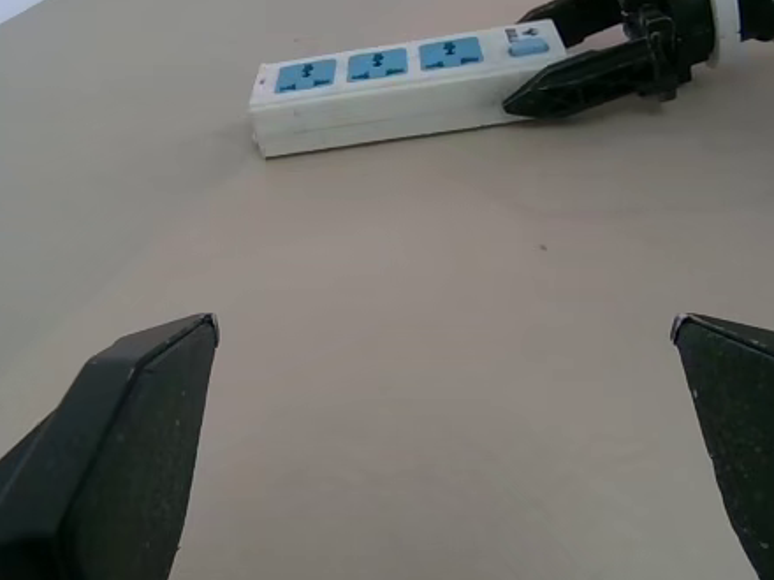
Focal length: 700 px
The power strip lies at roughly thirty-seven centimetres from the camera.
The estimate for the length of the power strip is sixteen centimetres.
